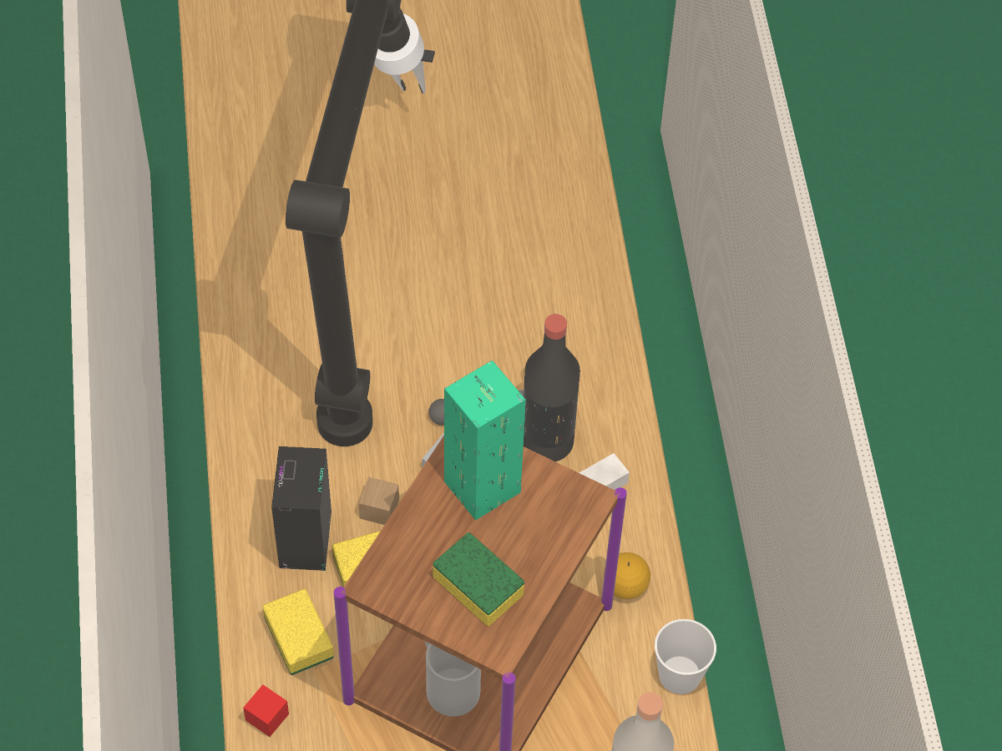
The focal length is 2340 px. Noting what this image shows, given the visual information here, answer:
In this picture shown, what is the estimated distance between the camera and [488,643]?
285.2 centimetres

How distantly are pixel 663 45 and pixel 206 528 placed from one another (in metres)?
1.43

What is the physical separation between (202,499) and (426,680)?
117.4 centimetres

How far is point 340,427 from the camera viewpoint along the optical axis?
10.962 ft

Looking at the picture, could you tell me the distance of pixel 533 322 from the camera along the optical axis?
11.444 feet

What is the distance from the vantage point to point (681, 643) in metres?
3.17

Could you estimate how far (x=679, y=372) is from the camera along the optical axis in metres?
4.39

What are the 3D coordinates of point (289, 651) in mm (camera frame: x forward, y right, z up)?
(3148, -284, -371)

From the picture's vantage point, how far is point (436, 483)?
9.753ft

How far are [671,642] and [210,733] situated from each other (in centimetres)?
111.8

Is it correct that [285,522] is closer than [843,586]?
Yes

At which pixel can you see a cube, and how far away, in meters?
[378, 501], 3.266 meters

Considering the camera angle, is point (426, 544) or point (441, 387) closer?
point (426, 544)

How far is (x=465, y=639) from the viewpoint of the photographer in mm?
2854

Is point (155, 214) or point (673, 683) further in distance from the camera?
point (155, 214)

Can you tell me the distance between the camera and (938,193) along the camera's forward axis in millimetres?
4632

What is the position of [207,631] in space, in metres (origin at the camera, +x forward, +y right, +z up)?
(4.081, -0.511, -0.446)

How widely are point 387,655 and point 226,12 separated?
1195 mm

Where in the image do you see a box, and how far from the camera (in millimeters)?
(301, 508), 3110 millimeters
